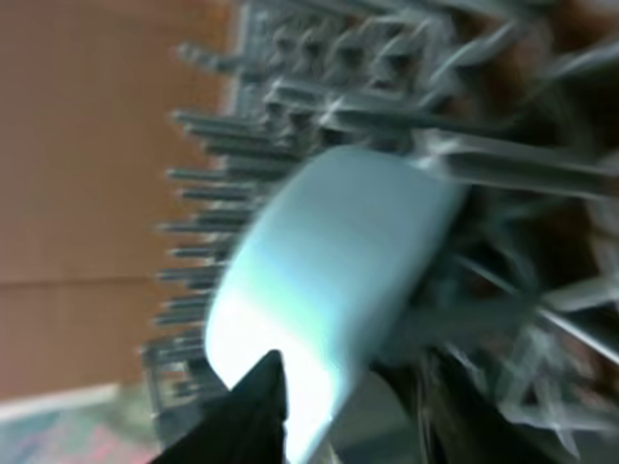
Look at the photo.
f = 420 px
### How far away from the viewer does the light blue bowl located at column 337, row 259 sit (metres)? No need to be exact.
0.12

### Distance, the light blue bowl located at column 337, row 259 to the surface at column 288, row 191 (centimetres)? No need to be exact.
3

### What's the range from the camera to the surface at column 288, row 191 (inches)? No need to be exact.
5

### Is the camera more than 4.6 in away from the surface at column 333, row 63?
yes

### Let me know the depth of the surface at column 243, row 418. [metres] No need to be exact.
0.06

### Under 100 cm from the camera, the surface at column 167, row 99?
yes

